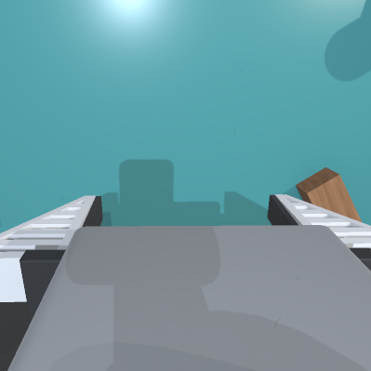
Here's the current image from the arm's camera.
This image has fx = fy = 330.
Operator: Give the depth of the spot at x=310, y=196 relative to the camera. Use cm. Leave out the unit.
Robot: 25.4
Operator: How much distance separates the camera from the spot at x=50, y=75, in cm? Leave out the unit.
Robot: 21.4
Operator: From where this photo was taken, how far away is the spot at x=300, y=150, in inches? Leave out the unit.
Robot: 10.2
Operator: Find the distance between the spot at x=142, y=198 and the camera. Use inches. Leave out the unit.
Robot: 10.0
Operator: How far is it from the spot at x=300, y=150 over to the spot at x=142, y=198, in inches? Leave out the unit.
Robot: 5.0
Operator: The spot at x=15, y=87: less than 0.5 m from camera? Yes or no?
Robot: yes
